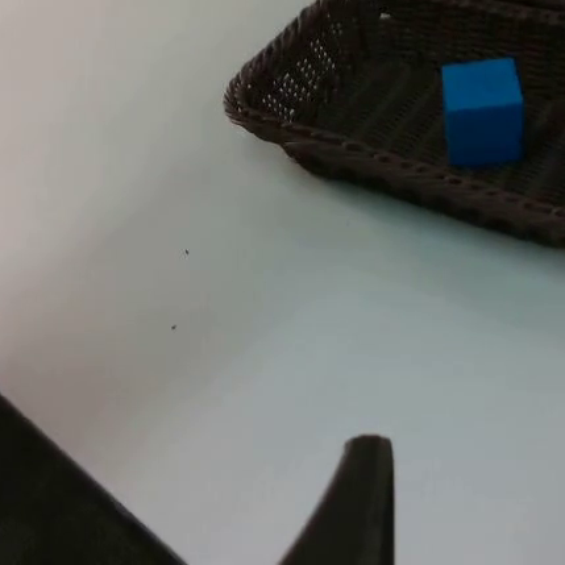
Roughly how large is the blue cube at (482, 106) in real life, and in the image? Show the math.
Actual size ≈ 6.9 cm
Endpoints: (478, 61), (488, 163)
Apparent size = √((488 − 478)² + (163 − 61)²) = 102 px
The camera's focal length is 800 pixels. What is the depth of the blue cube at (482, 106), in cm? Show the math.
Distance = focal length × actual size / apparent size = 800 × 6.9 / 102 = 54.1 cm
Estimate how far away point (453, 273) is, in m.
0.510
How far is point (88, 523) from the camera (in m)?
0.424
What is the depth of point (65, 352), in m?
0.501
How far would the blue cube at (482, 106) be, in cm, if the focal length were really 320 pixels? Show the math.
Distance = focal length × actual size / apparent size = 320 × 6.9 / 102 = 21.6 cm
